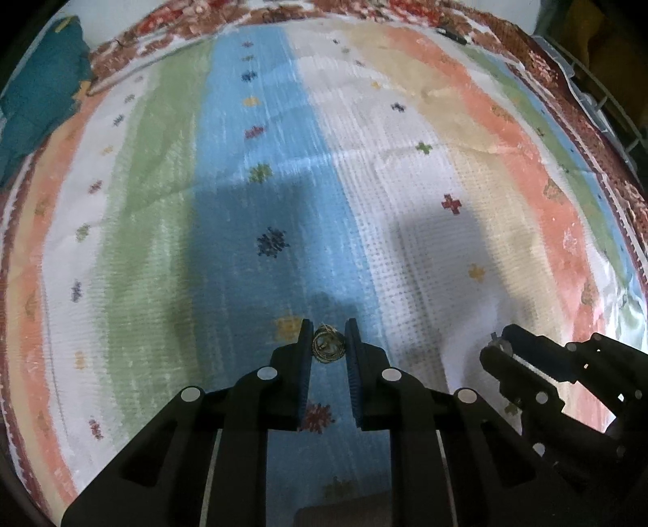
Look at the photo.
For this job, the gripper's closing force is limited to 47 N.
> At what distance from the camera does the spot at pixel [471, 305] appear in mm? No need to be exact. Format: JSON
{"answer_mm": 159}
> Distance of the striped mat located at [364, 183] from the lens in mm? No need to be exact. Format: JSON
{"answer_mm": 181}
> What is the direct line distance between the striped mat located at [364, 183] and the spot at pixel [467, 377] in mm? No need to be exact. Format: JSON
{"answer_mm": 162}
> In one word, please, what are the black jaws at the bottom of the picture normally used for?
Gripping
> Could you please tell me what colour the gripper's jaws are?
The gripper's jaws are black.
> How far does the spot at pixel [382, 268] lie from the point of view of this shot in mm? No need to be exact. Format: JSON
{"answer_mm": 163}
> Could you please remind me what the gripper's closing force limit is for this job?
The closing force limit is 47 N.
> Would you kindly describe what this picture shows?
A black gripper holds a small, round, metallic-looking item above a multicoloured striped cloth with small flower- and leaf-like motifs.
